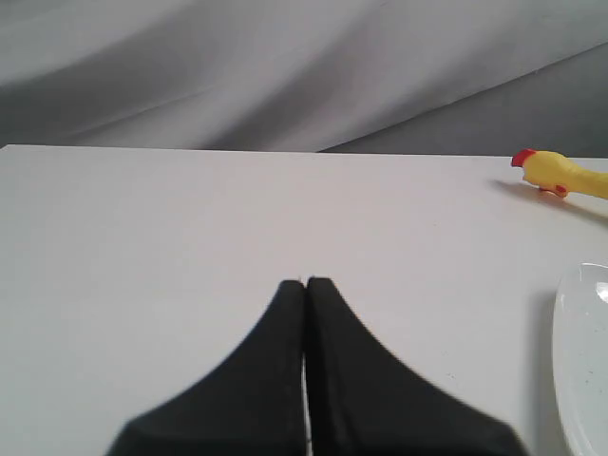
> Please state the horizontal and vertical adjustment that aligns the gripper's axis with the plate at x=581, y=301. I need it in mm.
222 right, then 131 down
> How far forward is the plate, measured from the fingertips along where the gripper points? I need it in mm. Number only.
226
